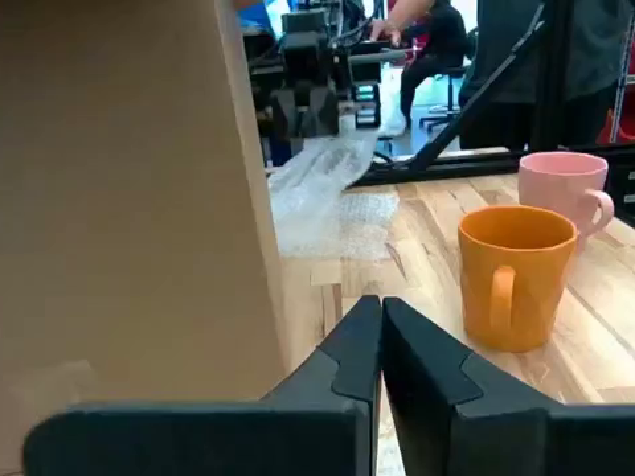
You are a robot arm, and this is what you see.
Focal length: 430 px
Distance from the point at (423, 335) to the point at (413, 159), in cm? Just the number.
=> 68.8
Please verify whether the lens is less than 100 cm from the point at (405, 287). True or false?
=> True.
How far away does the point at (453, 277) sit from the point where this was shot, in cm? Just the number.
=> 42.9
